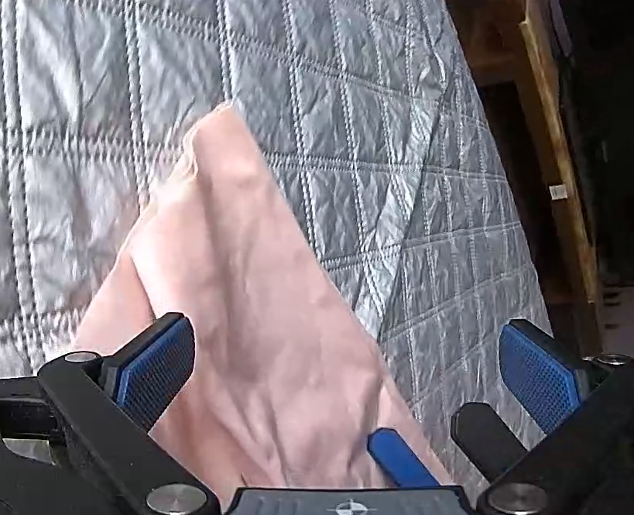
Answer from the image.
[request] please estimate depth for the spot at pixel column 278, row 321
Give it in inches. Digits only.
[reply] 9.7
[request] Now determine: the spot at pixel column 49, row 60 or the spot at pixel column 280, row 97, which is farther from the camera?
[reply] spot at pixel column 280, row 97
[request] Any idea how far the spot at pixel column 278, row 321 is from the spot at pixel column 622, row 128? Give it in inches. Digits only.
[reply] 47.7
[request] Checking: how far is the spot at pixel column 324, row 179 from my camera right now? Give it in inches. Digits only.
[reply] 11.4
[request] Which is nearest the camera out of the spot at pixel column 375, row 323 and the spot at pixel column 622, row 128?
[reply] spot at pixel column 375, row 323
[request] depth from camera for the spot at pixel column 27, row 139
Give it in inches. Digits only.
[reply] 5.8
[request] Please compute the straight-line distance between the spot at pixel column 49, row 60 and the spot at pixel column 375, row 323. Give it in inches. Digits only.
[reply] 8.8
